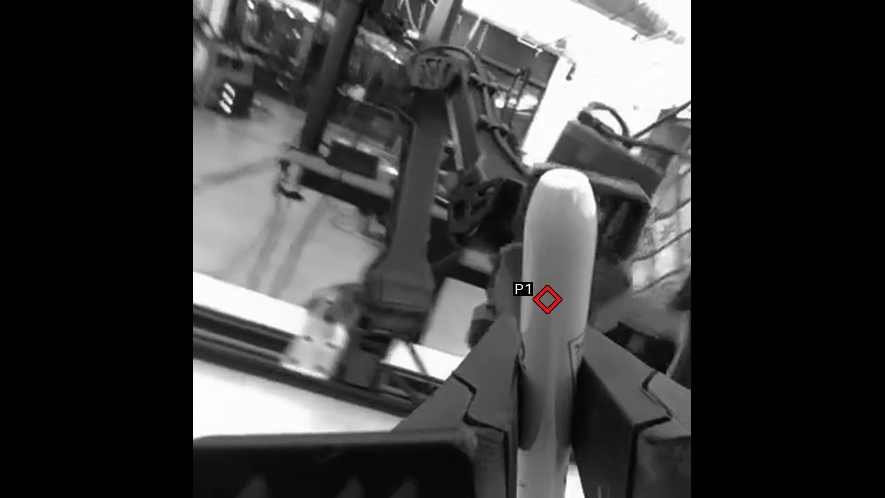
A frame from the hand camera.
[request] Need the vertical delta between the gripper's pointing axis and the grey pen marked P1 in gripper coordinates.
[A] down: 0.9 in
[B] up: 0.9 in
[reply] [B] up: 0.9 in
